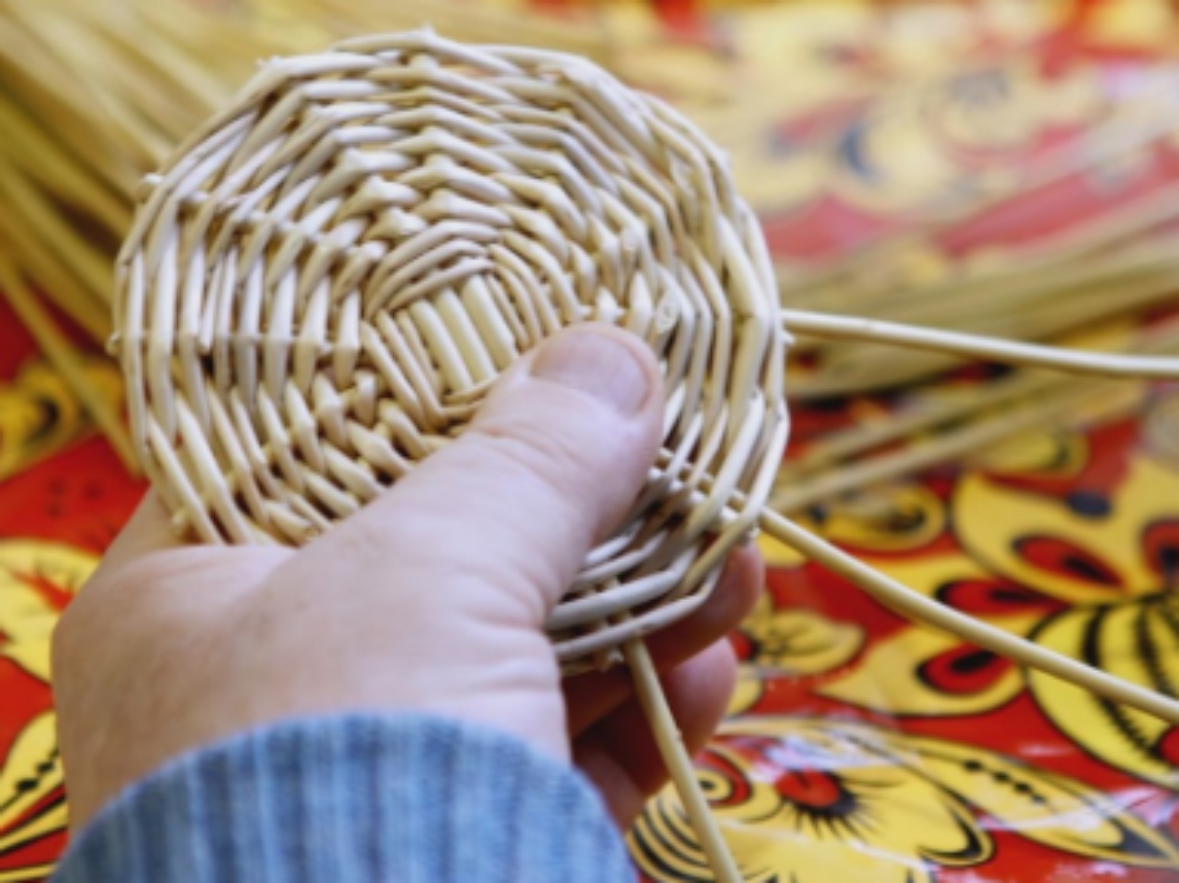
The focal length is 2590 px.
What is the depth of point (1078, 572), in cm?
53.0
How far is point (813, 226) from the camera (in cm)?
63.1
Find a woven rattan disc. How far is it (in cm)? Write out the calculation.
Position in the image: (442, 294)
Opposite edges: (128, 251), (782, 356)
Size in pixels = sqrt((782 - 128)^2 + (356 - 251)^2) = 662 px
Real size: about 10.8 cm
Depth = focal length * real size / size in pixels = 2590 * 10.8 / 662 = 42.3 cm
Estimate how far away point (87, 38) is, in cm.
60.7
